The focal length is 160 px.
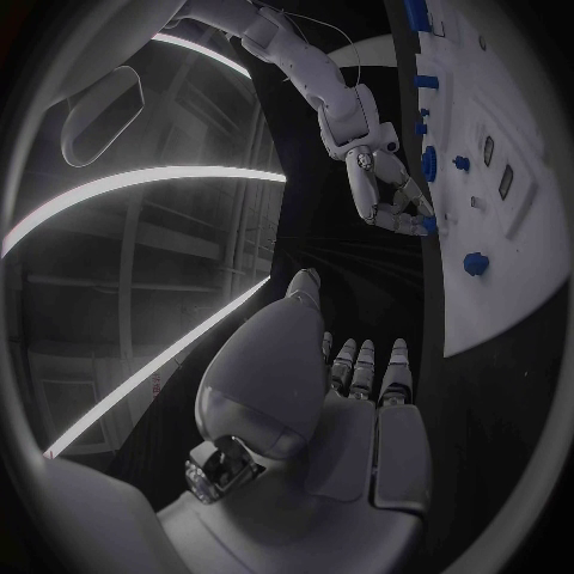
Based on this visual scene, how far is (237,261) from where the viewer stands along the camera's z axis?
2696 mm

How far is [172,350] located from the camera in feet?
4.272

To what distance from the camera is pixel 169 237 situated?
176.0 cm

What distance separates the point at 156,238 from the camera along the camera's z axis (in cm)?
159.9
